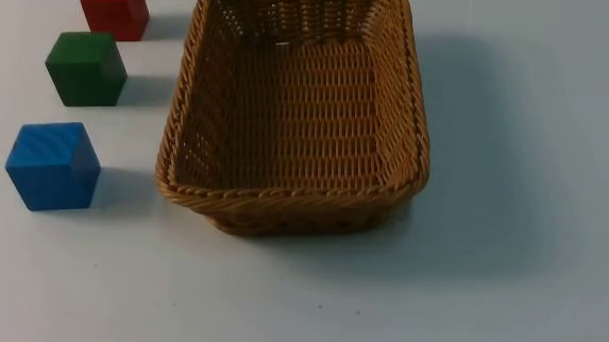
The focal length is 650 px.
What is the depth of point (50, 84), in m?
0.645
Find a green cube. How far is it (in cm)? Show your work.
Pixel: (86, 67)
Edges: (48, 69), (124, 69)
Apparent span = 124 - 48 = 76 px
True span ~ 7.1 cm
Depth = focal length * true span / apparent span = 650 * 7.1 / 76 = 60.7 cm
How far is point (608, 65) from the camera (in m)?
0.642
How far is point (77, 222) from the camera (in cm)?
52.4
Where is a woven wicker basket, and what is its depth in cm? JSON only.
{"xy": [295, 133], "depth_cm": 57.4}
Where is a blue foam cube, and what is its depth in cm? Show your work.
Pixel: (53, 163)
Edges: (51, 124), (54, 209)
Apparent span = sqrt((54 - 51)**2 + (209 - 124)**2) = 85 px
True span ~ 6.8 cm
Depth = focal length * true span / apparent span = 650 * 6.8 / 85 = 52.0 cm
